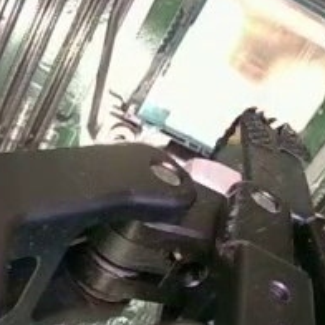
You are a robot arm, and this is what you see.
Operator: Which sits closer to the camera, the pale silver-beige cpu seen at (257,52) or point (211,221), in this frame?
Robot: Point (211,221).
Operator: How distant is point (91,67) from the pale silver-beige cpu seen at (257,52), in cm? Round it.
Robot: About 5 centimeters.
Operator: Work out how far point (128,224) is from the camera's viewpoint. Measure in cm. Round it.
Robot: About 10 centimeters.
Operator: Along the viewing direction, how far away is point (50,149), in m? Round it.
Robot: About 0.10 meters.
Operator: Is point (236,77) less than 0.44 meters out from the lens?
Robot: Yes.
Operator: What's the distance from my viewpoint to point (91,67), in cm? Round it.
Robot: About 19 centimeters.
